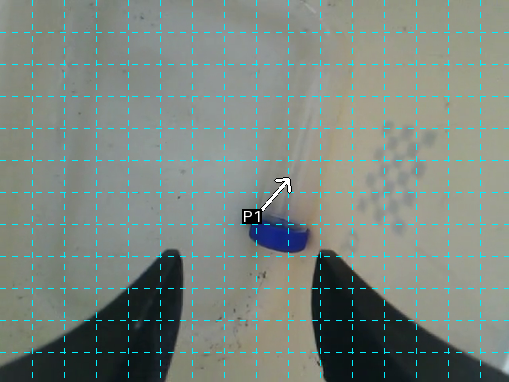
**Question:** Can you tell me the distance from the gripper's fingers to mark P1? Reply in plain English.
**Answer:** I estimate 0.125 metres.

